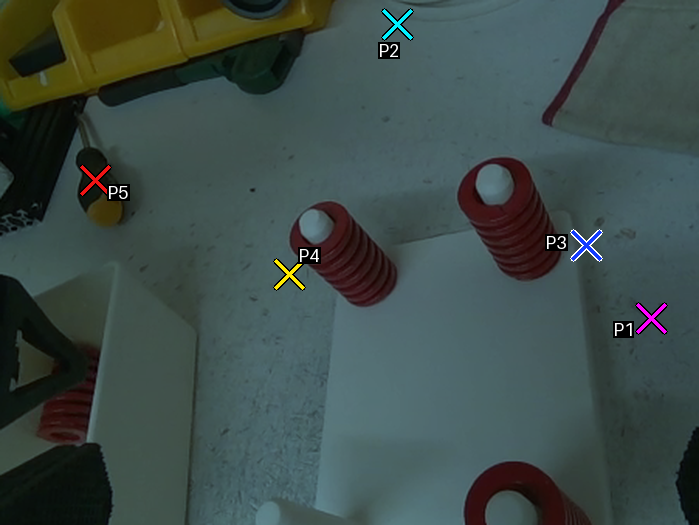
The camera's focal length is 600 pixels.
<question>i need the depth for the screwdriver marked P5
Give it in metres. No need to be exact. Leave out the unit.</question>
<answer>0.46</answer>
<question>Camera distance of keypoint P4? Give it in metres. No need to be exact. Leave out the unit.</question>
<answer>0.35</answer>
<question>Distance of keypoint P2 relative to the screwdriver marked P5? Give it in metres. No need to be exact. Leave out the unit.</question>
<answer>0.25</answer>
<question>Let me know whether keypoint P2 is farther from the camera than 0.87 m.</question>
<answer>no</answer>
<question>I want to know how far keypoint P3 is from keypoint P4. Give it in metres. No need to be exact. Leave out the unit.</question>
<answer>0.17</answer>
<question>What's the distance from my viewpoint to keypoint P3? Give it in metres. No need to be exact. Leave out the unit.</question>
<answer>0.27</answer>
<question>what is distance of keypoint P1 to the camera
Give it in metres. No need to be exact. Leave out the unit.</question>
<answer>0.24</answer>
